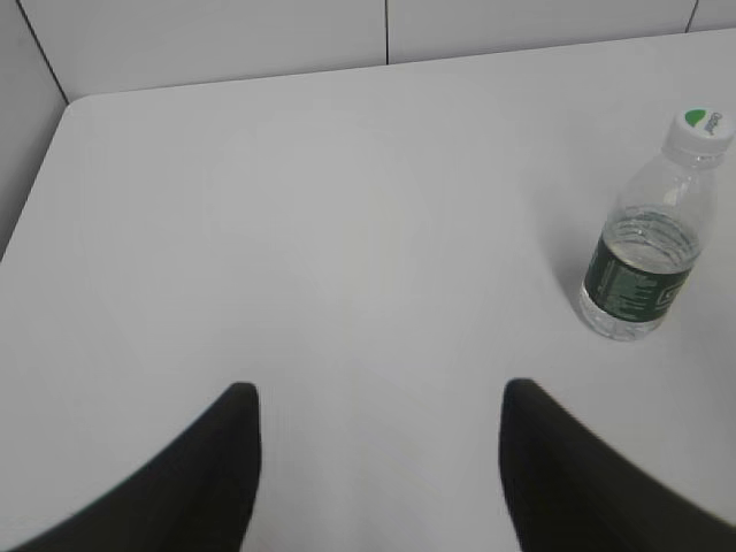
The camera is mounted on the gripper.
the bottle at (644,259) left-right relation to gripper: right
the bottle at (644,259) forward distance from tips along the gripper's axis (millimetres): 232
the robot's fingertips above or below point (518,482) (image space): above
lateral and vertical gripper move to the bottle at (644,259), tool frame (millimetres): right by 167; down by 51
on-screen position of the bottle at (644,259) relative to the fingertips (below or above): above
